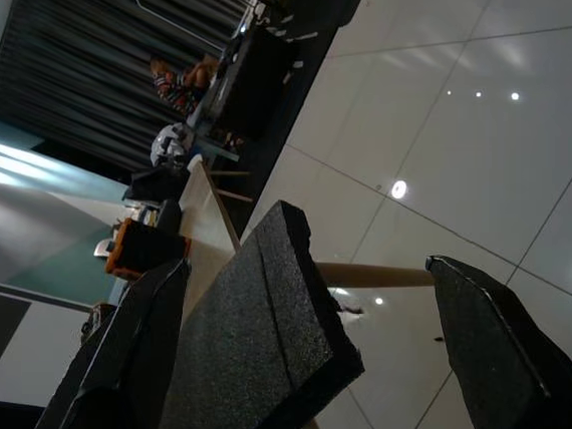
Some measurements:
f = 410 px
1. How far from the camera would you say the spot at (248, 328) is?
About 223 mm.
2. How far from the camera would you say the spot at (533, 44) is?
About 1060 mm.
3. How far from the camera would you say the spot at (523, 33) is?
About 1103 mm.
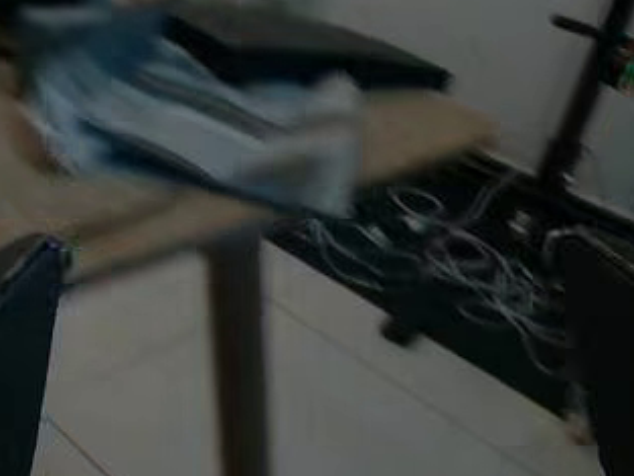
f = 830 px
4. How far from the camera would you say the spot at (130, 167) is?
About 404 mm.
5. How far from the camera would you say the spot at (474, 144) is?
About 586 mm.
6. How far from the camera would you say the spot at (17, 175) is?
About 370 mm.
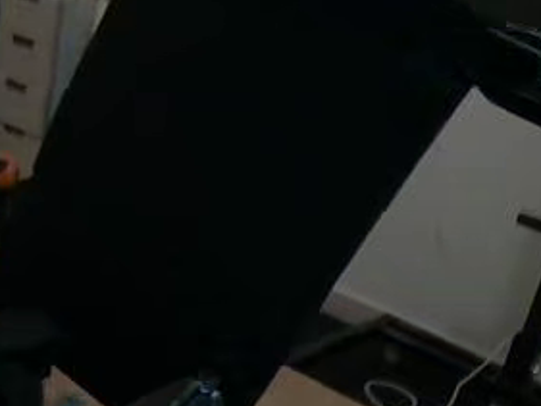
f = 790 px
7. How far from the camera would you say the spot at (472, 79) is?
About 298 mm.
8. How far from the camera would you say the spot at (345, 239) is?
About 329 mm.
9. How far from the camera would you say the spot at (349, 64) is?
About 318 mm.
